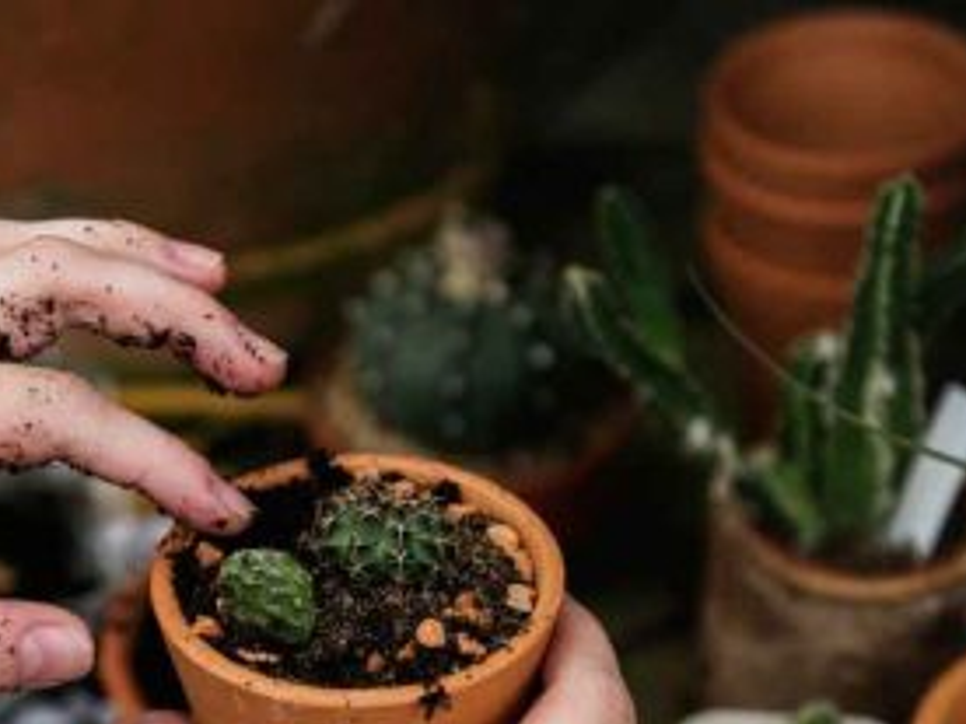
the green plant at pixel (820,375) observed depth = 827mm
